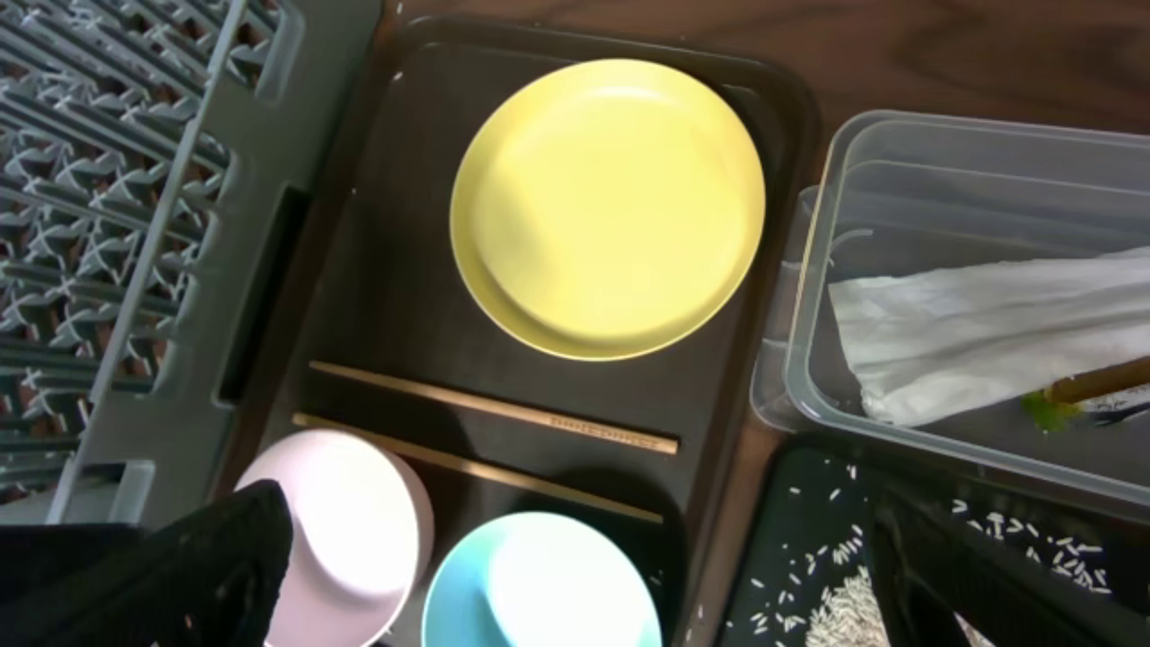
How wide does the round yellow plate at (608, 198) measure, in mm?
Around 187 millimetres across.
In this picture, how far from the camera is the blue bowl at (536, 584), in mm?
About 319 millimetres.
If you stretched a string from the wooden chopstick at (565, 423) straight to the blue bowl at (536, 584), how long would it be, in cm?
That's roughly 9.0 centimetres.
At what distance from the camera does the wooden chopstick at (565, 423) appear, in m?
That's 0.343 metres.
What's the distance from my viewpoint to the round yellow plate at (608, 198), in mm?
Looks like 361 millimetres.
